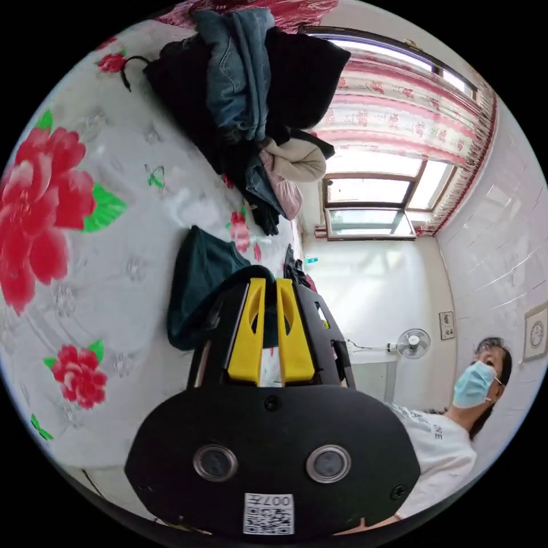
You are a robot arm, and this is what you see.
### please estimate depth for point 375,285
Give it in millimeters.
About 2069 millimeters from the camera.

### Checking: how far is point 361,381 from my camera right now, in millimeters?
1809 millimeters from the camera.

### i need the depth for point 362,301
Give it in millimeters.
Maybe 2084 millimeters.

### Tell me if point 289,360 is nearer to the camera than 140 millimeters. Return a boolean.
True

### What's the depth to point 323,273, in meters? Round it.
Estimated at 2.37 meters.

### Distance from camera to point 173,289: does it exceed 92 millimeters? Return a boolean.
True

